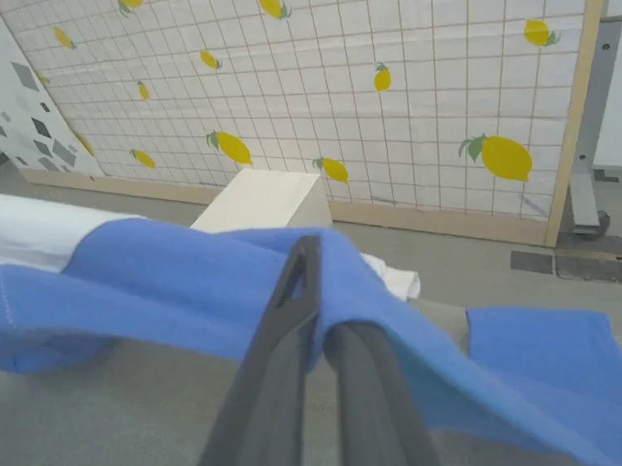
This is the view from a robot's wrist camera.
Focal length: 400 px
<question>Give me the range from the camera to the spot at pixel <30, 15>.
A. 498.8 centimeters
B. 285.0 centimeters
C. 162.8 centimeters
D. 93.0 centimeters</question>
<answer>D</answer>
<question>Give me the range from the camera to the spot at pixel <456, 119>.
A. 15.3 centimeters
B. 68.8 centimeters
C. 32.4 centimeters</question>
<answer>B</answer>
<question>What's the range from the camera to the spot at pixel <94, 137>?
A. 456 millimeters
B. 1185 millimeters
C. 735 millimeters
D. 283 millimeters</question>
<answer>B</answer>
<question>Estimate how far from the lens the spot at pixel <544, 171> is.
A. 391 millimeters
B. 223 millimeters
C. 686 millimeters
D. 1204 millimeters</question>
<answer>C</answer>
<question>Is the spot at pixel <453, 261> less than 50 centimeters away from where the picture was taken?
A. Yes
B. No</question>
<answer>B</answer>
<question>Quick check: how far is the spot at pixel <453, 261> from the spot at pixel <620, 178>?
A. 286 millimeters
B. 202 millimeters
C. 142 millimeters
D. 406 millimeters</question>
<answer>D</answer>
